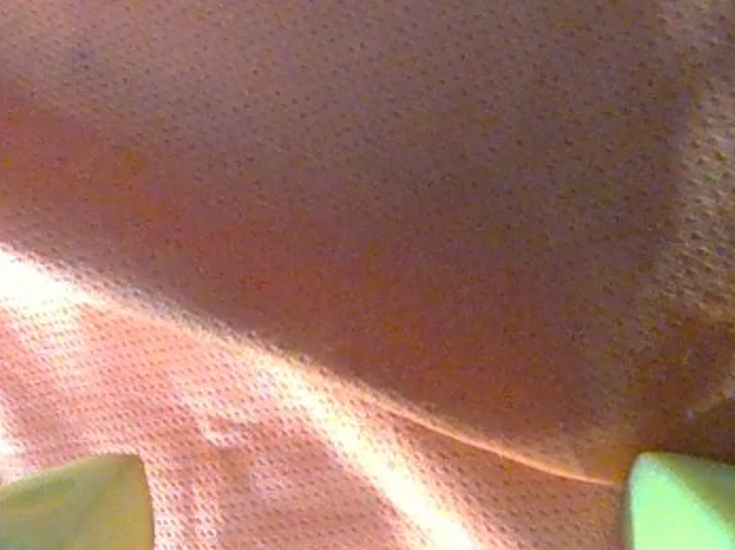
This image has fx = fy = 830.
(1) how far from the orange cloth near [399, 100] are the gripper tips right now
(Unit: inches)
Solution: about 1.8 inches
